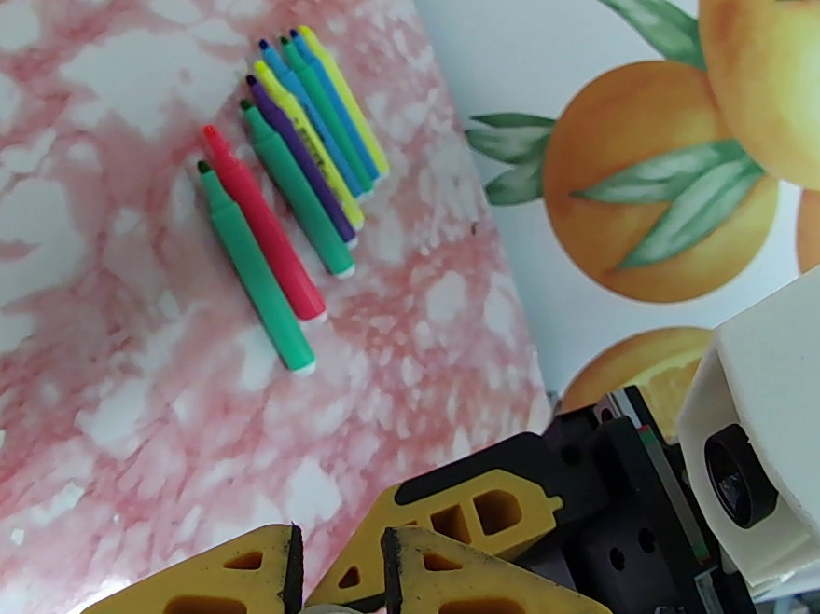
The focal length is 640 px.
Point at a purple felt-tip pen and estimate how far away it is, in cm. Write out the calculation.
Position in the image: (271, 113)
Edge pixels: (249, 75), (355, 240)
Size in the image = sqrt((355 - 249)**2 + (240 - 75)**2) = 196 px
Actual size ~ 11.7 cm
Depth = focal length * actual size / size in the image = 640 * 11.7 / 196 = 38.2 cm
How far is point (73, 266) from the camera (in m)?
0.238
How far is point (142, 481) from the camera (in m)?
0.237
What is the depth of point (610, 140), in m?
0.615
